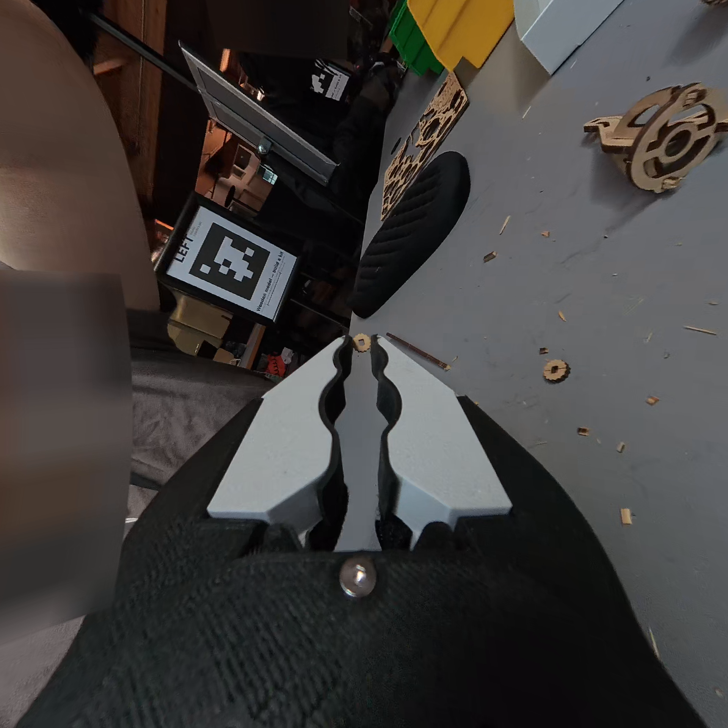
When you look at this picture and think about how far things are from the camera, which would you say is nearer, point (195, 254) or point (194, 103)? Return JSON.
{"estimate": "point (195, 254)"}
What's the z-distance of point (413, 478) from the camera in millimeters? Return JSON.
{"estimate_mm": 70}
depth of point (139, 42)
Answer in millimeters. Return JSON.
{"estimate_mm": 1261}
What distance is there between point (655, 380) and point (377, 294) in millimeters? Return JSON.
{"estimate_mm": 252}
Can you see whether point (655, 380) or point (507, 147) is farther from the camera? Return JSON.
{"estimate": "point (507, 147)"}
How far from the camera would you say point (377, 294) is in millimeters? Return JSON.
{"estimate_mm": 324}
